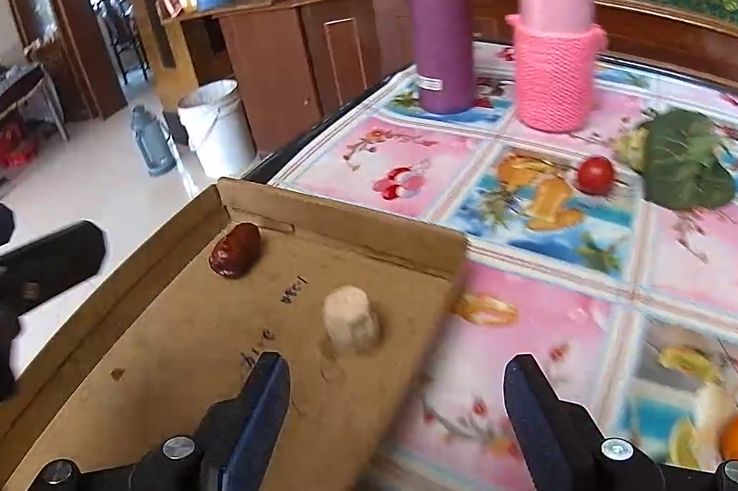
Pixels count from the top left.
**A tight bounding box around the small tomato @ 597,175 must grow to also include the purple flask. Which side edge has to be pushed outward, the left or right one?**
left

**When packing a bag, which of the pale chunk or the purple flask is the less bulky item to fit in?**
the pale chunk

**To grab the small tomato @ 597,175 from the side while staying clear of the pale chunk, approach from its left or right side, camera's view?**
right

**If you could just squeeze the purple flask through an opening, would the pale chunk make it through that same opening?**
yes

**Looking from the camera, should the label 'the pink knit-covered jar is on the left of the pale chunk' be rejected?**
yes

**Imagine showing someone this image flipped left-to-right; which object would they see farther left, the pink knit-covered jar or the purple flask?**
the pink knit-covered jar

